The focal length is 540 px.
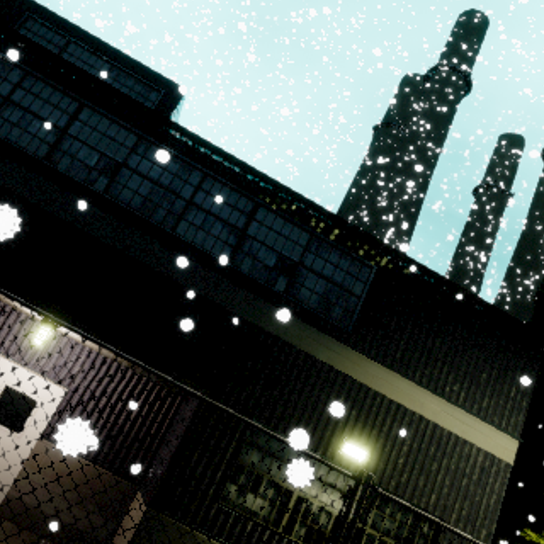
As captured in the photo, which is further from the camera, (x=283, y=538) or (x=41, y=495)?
(x=41, y=495)

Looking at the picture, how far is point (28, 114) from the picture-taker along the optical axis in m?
9.83

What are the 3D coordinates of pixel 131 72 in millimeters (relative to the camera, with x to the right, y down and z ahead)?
(-3691, -5225, 13766)

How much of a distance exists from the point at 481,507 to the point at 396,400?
2.49m

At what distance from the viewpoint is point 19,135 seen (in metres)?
9.70

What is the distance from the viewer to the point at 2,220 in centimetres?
239

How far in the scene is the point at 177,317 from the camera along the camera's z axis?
9.67 meters

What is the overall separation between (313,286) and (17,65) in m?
7.06

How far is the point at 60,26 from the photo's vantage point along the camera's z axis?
13.4 meters

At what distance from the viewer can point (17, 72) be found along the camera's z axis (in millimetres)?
9938

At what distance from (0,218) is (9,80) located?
29.6 ft

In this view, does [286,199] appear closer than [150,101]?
Yes

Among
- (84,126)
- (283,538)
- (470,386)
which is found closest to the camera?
(283,538)

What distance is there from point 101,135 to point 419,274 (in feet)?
22.6

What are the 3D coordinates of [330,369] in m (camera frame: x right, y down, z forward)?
(1.05, 1.79, 10.29)

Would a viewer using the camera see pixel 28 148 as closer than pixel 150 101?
Yes

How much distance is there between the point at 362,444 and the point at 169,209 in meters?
5.62

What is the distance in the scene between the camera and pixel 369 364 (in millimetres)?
10540

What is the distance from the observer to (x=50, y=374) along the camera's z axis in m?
10.7

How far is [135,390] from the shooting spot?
11095 mm

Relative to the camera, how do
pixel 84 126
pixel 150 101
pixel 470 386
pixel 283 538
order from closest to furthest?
pixel 283 538 → pixel 84 126 → pixel 470 386 → pixel 150 101

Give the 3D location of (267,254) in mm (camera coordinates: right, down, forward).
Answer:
(-121, -372, 10590)

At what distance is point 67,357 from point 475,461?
819 centimetres
